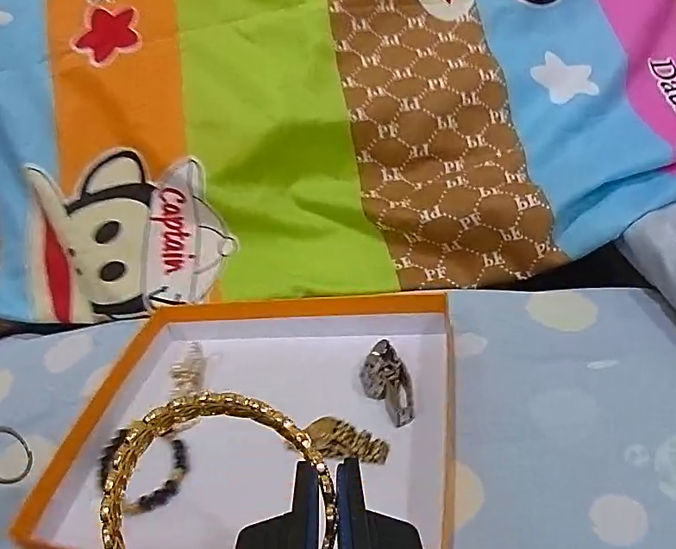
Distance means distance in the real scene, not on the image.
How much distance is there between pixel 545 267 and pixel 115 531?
36.2 cm

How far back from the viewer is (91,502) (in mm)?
255

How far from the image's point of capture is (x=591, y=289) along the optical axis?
366 millimetres

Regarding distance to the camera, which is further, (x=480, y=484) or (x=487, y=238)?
(x=487, y=238)

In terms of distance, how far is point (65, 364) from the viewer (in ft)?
1.25

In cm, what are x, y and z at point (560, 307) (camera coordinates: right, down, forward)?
(15.4, 1.9, 35.0)

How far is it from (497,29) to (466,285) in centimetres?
25.1

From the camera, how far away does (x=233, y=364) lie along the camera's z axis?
1.137 feet

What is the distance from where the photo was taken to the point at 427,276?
435 mm

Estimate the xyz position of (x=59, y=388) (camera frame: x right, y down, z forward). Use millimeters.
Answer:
(-209, 80, 354)

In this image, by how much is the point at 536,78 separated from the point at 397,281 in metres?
0.23

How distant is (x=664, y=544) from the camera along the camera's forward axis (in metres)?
0.18

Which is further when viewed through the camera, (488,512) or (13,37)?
(13,37)

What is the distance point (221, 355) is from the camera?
35.6 centimetres

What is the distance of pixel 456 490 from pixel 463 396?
0.218 ft

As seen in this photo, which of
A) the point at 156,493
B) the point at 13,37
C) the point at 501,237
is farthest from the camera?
the point at 13,37

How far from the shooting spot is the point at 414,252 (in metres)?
0.44

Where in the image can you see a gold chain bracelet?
[212,403]
